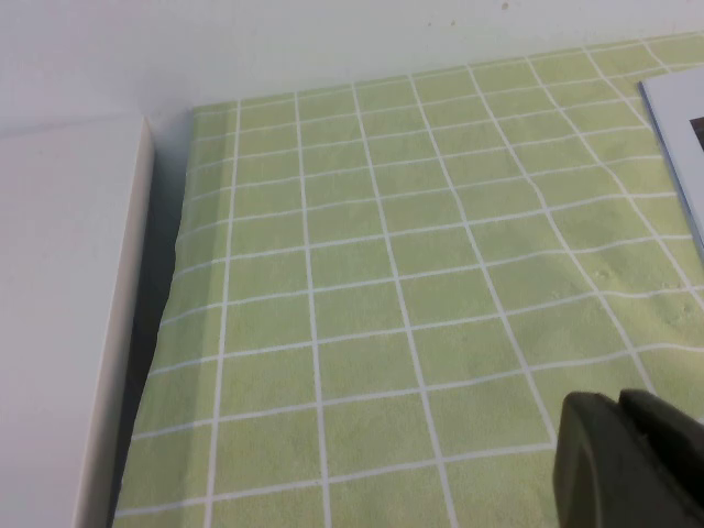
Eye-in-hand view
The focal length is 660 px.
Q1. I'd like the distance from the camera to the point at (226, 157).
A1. Looks like 51.7 cm.

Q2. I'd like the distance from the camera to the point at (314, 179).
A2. Looks like 48.1 cm.

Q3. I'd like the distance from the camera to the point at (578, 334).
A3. Looks like 33.9 cm.

